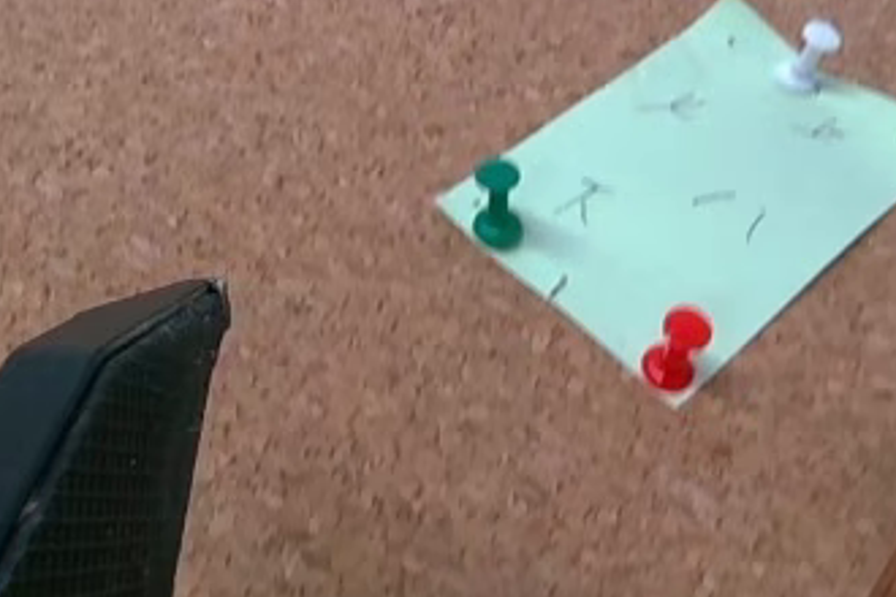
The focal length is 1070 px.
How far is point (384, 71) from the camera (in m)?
0.188
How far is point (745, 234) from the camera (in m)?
0.166
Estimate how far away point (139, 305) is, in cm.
9.5
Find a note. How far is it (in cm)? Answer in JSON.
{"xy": [701, 196], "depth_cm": 17.1}
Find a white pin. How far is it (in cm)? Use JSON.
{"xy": [810, 55], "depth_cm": 18.6}
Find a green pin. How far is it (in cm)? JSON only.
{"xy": [498, 204], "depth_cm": 15.8}
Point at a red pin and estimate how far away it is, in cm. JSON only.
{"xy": [674, 351], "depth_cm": 14.6}
